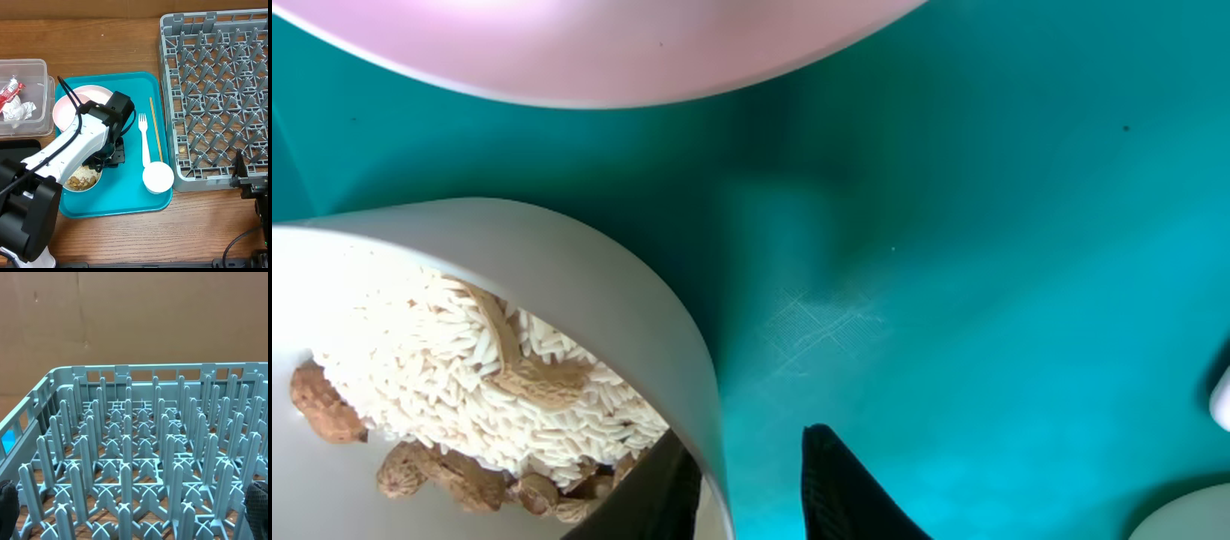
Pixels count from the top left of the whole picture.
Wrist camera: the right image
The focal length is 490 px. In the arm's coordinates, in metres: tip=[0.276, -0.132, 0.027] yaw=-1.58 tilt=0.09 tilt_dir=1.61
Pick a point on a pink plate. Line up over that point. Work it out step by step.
Pink plate: at (603, 44)
Spot straight below the gripper: (760, 349)
Gap right in the picture ≈ -0.028 m
Gap up in the picture ≈ 0.070 m
Picture right, in the arm's axes = (cos(yaw), sin(yaw)) = (cos(-1.58), sin(-1.58)) = (-0.009, -1.000)
Picture up, in the arm's axes = (-sin(yaw), cos(yaw)) = (1.000, -0.009)
Move = gap right × picture right + gap up × picture up = -0.028 × (-0.009, -1.000) + 0.070 × (1.000, -0.009) = (0.070, 0.027) m
Goal = tip + move = (0.276, -0.132) + (0.070, 0.027) = (0.346, -0.105) m
Distance to move = √(0.070² + 0.027²) = 0.075 m
Lined up before the move (within 0.02 m)? 0.075 ≥ 0.02, so no
